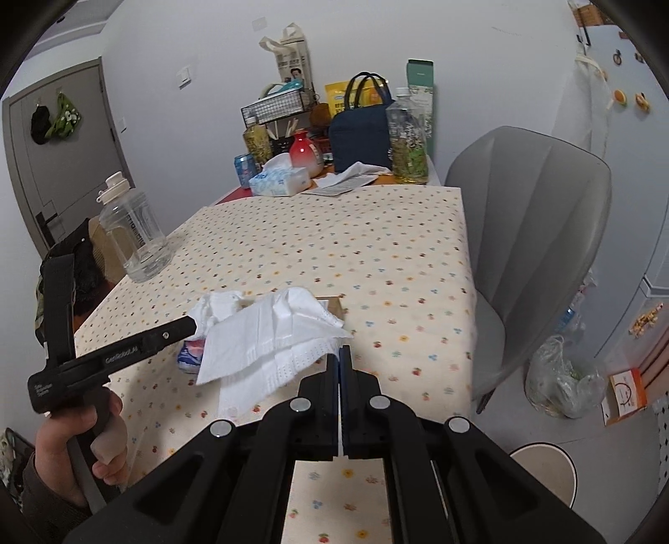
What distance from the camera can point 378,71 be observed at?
0.679 metres

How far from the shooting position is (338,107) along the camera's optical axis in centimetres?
68.3

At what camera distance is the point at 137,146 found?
1134 mm

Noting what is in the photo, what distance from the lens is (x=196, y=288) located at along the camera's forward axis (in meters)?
0.365

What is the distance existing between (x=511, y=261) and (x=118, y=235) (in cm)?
88.1

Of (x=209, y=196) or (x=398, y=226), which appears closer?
(x=398, y=226)

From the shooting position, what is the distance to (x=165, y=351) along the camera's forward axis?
27.1 cm

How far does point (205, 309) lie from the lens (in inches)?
9.45

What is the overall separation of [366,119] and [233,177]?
840mm

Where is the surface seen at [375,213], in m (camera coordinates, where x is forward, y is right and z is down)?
(0.444, 0.073, -0.132)

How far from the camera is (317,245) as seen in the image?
0.393 m

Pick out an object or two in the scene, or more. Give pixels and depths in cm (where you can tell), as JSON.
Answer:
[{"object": "tissue", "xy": [218, 308], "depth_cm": 24.2}, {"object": "round bin", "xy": [544, 473]}, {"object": "grey chair", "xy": [540, 234], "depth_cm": 41.5}, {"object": "plastic bag", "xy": [560, 377]}, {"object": "flat white napkin", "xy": [272, 347], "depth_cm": 14.6}]

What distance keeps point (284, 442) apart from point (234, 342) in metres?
0.118

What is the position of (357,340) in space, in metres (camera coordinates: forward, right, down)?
(0.245, 0.022, 0.052)

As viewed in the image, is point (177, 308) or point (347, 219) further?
point (347, 219)

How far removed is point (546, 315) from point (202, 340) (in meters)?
0.545

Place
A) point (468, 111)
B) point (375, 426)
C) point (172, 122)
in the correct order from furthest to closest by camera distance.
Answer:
point (172, 122)
point (468, 111)
point (375, 426)

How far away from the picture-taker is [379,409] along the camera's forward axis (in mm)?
75
